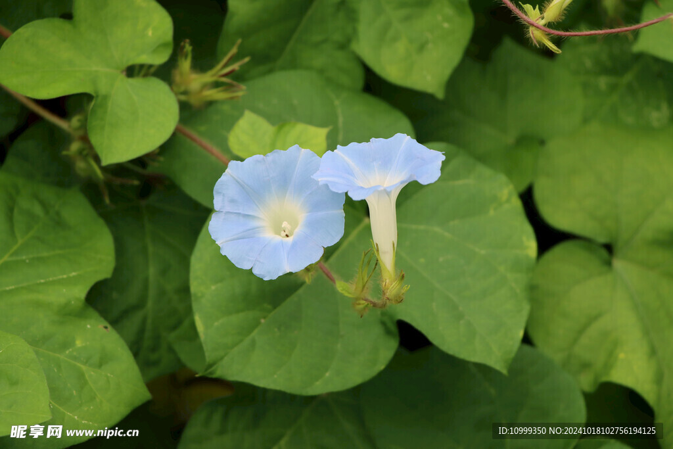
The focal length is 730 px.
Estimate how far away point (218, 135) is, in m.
0.298
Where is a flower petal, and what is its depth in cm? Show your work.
Location: (271, 203)
Edges: (211, 234), (342, 194)
Apparent size = √((342 - 211)² + (234 - 194)²) = 137 px
Actual size ≈ 4.3 cm
Distance = focal length × actual size / apparent size = 730 × 4.3 / 137 = 22.9 cm
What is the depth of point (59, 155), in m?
0.317
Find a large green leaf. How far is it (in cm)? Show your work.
Location: (349, 347)
Edges: (204, 344), (532, 242)
Apparent size = √((532 - 204)² + (344 - 242)²) = 343 px
Actual size ≈ 13.1 cm
Distance = focal length × actual size / apparent size = 730 × 13.1 / 343 = 27.9 cm
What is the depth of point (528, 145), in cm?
35.6
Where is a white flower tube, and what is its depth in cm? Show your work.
Location: (380, 181)
Edges: (380, 139), (391, 275)
Apparent size = √((391 - 380)² + (275 - 139)²) = 136 px
Actual size ≈ 4.2 cm
Distance = focal length × actual size / apparent size = 730 × 4.2 / 136 = 22.5 cm
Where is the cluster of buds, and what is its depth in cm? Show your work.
Location: (207, 80)
Edges: (172, 79), (244, 86)
Apparent size = √((244 - 172)² + (86 - 79)²) = 72 px
Actual size ≈ 2.9 cm
Distance = focal length × actual size / apparent size = 730 × 2.9 / 72 = 29.4 cm
